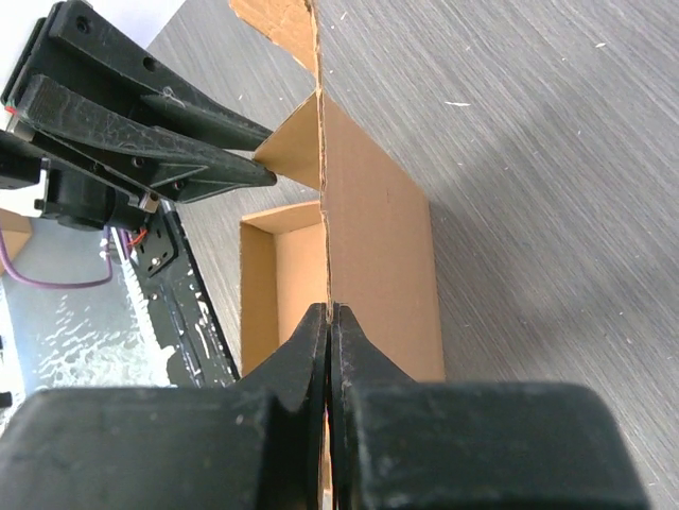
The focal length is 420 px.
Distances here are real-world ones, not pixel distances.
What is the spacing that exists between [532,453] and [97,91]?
24.9 cm

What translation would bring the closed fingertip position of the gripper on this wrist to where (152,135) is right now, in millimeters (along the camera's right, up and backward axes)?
(-91, 82, -64)

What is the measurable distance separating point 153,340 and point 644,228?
580 millimetres

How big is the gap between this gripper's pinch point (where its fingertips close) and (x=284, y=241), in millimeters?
330

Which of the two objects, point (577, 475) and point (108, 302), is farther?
point (108, 302)

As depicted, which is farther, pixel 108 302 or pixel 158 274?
pixel 108 302

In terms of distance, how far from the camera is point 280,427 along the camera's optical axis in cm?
4.4

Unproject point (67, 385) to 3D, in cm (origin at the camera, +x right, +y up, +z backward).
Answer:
(-43.9, -20.6, -67.9)

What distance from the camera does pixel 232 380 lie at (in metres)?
0.51

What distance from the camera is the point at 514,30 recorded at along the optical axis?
0.39m

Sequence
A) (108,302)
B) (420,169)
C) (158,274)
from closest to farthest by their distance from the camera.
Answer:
(420,169), (158,274), (108,302)

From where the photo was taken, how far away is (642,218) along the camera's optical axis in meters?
0.33

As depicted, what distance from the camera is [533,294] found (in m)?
0.36

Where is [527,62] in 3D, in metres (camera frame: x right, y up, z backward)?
(0.177, 0.181, -0.377)

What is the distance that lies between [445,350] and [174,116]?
300mm

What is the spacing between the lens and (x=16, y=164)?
0.939 feet

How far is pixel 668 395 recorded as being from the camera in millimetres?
307

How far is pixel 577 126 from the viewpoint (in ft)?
1.16

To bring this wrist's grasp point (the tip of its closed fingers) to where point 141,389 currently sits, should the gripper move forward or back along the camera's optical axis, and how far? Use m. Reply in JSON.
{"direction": "back", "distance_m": 0.115}

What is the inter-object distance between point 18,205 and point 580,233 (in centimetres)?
57.4

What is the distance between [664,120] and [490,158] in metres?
0.13

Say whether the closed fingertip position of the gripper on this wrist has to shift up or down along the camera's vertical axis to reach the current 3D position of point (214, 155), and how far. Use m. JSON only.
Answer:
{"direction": "up", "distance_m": 0.073}

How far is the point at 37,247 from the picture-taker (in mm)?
768

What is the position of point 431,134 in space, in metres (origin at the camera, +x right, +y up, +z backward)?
(0.098, 0.126, -0.416)

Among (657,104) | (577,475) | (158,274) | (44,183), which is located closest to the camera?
(577,475)

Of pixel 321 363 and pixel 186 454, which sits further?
pixel 321 363

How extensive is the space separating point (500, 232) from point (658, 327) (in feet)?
0.45
